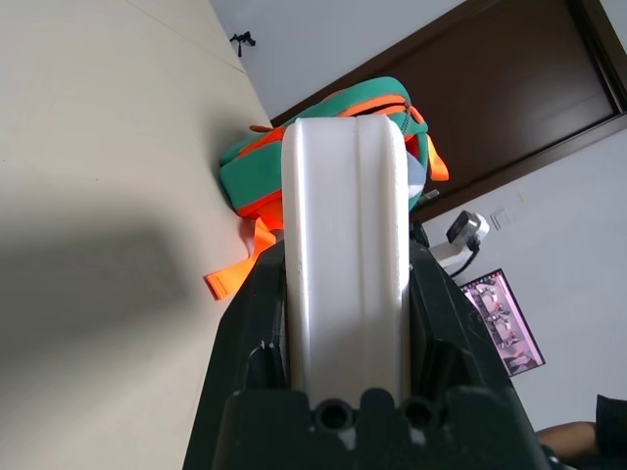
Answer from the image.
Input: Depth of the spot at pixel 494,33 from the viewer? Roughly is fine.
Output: The camera is 216 cm from the spot at pixel 494,33.
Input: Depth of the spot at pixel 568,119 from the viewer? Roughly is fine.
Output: The camera is 219 cm from the spot at pixel 568,119.
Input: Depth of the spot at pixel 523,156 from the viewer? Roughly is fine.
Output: The camera is 228 cm from the spot at pixel 523,156.
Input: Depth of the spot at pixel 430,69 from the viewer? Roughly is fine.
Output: The camera is 225 cm from the spot at pixel 430,69.
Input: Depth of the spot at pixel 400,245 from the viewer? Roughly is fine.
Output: The camera is 9 cm from the spot at pixel 400,245.
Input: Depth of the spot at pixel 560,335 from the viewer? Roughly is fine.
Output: The camera is 242 cm from the spot at pixel 560,335.
